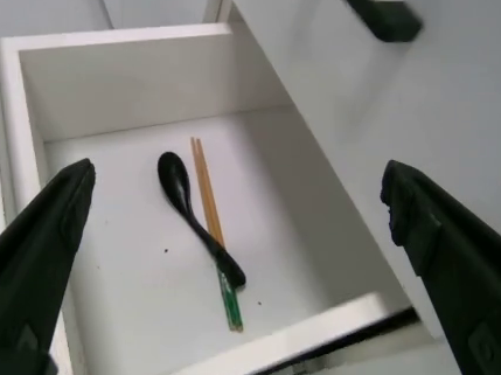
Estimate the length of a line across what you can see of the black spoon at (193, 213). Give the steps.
True size ≈ 16.9 cm
Endpoints: (162, 156), (234, 288)
Size in the image = √((234 − 162)² + (288 − 156)²) = 150 px
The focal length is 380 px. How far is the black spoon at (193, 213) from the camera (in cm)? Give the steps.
Distance from the camera = focal length × true size / size in the image = 380 × 16.9 / 150 = 42.8 cm
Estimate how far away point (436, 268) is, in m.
0.09
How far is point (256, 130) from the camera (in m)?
0.51
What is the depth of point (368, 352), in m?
0.28
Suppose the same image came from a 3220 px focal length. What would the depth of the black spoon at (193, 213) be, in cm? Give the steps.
Distance from the camera = focal length × true size / size in the image = 3220 × 16.9 / 150 = 362.8 cm
